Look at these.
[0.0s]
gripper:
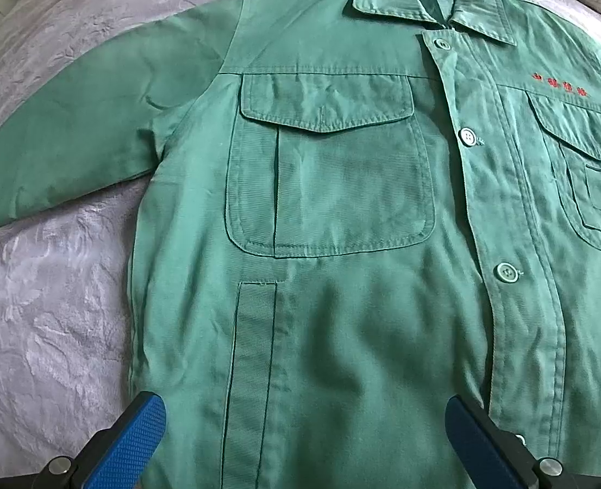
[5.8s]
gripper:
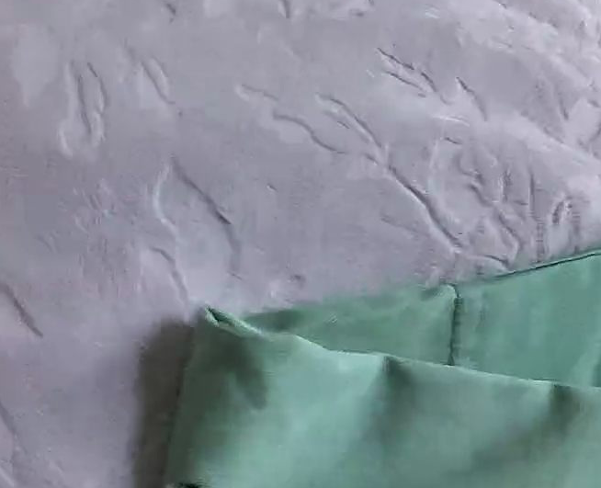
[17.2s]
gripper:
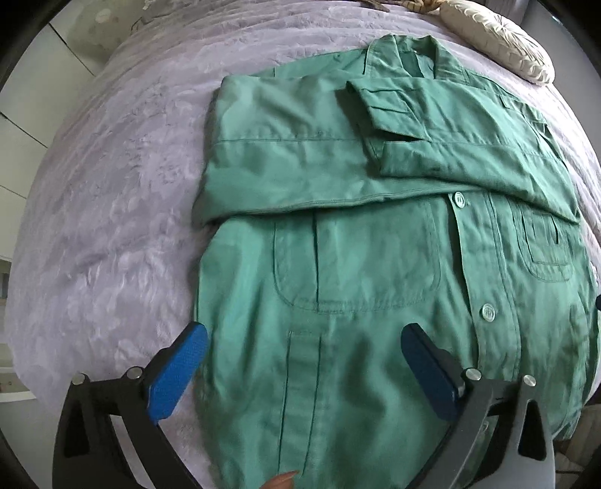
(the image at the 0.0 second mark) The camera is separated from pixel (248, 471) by 16.1 centimetres.
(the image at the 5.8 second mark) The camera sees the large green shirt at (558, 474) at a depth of 14.1 centimetres.
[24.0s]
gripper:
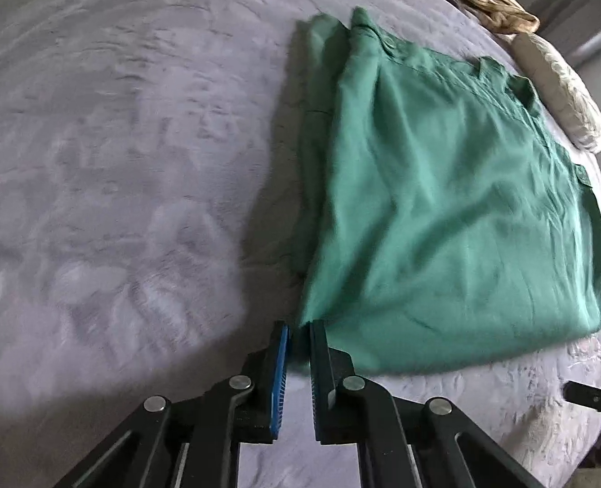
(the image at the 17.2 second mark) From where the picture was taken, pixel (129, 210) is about 21.0 centimetres away.
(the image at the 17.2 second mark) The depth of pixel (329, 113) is 21.8 centimetres.
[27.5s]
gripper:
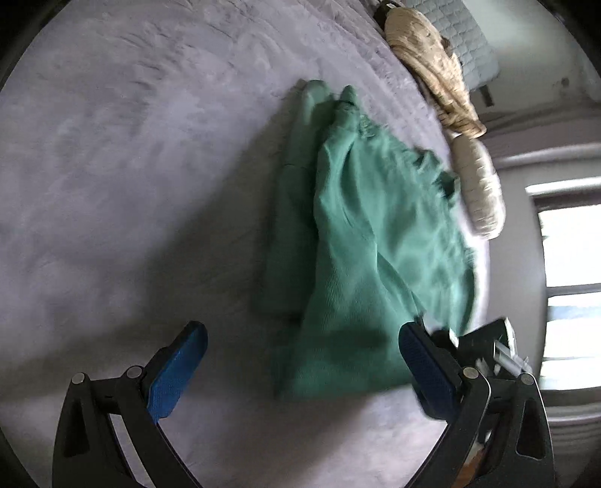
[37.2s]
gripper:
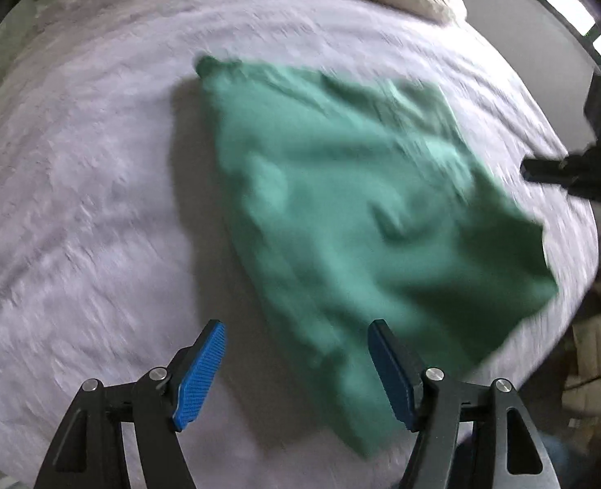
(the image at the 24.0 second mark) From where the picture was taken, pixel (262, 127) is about 14.5 centimetres away.
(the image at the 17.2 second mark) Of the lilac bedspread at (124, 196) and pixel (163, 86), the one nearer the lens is the lilac bedspread at (124, 196).
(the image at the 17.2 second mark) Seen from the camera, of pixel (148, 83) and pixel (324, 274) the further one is pixel (148, 83).
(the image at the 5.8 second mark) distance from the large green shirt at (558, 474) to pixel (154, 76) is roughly 17.2 centimetres
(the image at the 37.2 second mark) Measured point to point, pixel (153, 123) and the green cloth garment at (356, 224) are 23.1 centimetres apart.
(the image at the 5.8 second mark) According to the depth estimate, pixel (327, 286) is 15.4 centimetres from the camera.
